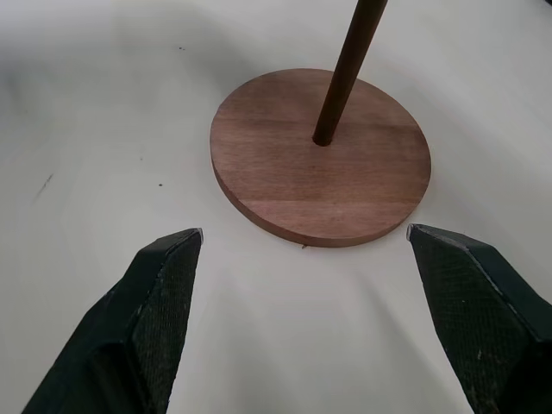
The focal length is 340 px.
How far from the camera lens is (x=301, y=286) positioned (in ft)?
0.574

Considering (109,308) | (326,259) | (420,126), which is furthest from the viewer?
(420,126)

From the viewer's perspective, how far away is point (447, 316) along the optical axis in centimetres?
8.0

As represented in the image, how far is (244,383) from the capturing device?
0.471 ft

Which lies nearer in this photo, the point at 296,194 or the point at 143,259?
the point at 143,259

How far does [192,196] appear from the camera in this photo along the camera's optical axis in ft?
0.655

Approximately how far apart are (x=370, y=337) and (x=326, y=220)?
6.3 cm

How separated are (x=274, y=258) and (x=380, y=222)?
0.063 metres

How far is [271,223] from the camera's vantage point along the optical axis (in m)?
0.185

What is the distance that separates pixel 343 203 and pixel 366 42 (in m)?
0.084

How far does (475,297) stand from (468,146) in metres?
0.207

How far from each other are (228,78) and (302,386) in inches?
8.26

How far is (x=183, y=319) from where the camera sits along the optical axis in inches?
3.32

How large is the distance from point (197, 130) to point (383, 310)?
0.157 metres

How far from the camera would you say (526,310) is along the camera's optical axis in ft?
0.198

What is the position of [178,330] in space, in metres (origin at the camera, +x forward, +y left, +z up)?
(0.080, 0.022, -0.029)

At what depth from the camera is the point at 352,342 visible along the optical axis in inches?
6.27

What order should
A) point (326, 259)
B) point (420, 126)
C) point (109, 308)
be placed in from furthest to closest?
point (420, 126) → point (326, 259) → point (109, 308)

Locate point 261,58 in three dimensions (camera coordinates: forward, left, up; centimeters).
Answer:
(27.1, 0.8, 11.9)

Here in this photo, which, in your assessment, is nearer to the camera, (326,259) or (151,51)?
(326,259)

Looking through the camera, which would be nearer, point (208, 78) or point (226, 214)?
point (226, 214)

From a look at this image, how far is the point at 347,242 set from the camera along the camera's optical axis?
18.6 centimetres

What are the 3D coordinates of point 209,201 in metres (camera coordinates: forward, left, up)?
(0.199, 0.036, 0.003)
